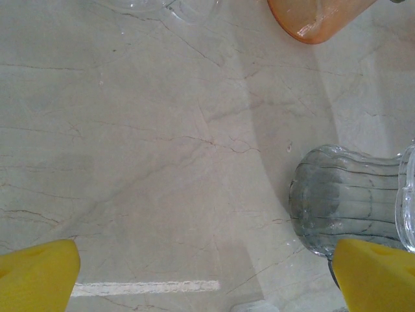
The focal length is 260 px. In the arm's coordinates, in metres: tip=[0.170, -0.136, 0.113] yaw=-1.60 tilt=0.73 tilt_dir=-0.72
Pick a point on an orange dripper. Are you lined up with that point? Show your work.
Orange dripper: pixel (318, 19)
Spot straight below the gripper: (135, 217)
Error right in the picture ≈ 0.152 m
Error up in the picture ≈ 0.170 m
Picture right, in the arm's axes = (cos(yaw), sin(yaw)) = (cos(-1.60), sin(-1.60)) = (-0.029, -1.000)
Picture up, in the arm's axes = (-sin(yaw), cos(yaw)) = (1.000, -0.029)
Move = error right × picture right + error up × picture up = 0.152 × (-0.029, -1.000) + 0.170 × (1.000, -0.029) = (0.166, -0.157) m
Goal = tip + move = (0.170, -0.136) + (0.166, -0.157) = (0.336, -0.293) m
Distance to move = √(0.166² + (-0.157)²) = 0.228 m
Lined up (within 0.02 m)? 0.228 ≥ 0.02, so no
